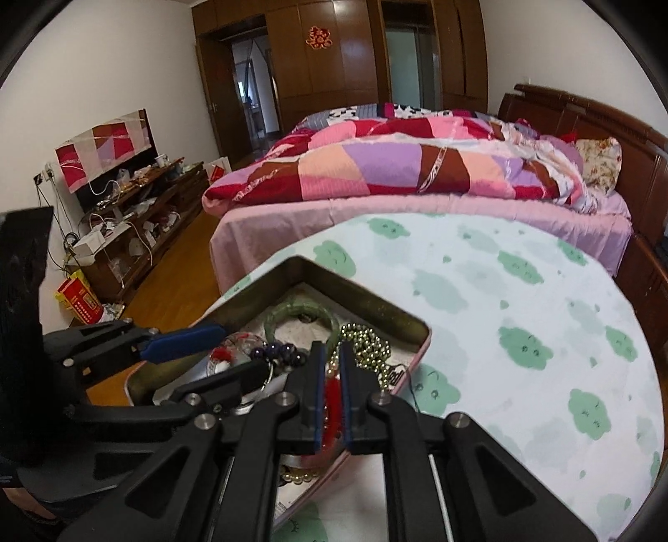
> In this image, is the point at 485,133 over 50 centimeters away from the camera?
Yep.
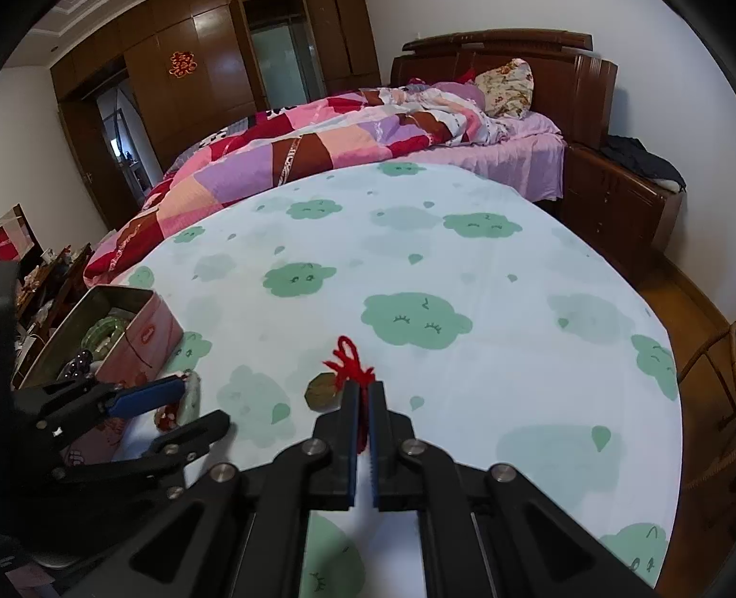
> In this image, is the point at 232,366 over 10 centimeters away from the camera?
Yep.
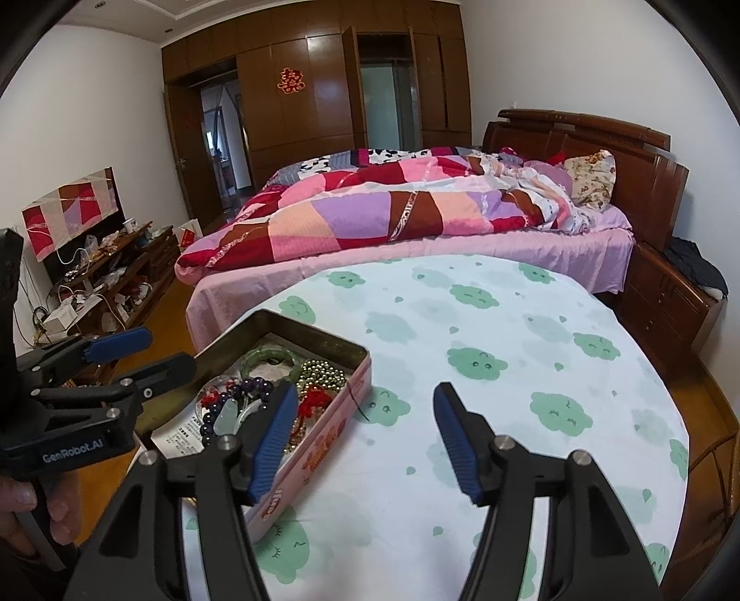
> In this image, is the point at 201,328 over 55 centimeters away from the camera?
Yep.
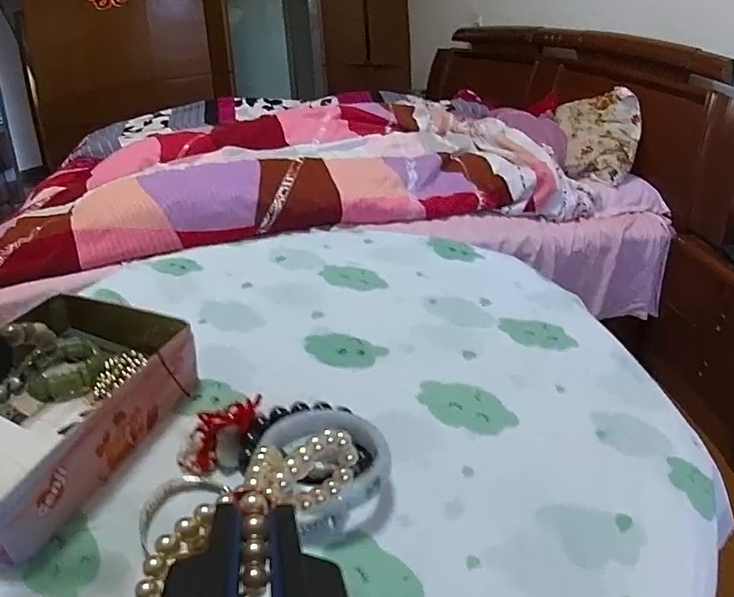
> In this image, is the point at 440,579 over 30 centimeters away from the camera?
Nope.
